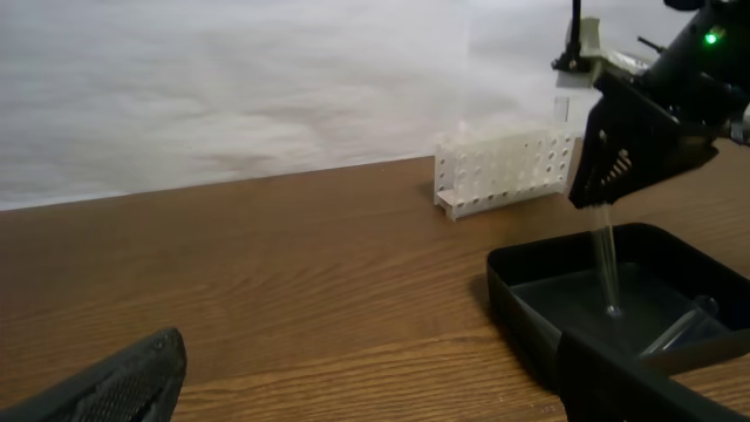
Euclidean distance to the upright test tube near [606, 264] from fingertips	35 cm
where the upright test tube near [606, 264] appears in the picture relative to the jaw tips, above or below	above
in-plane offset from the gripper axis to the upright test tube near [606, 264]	21 cm to the right, then 13 cm down
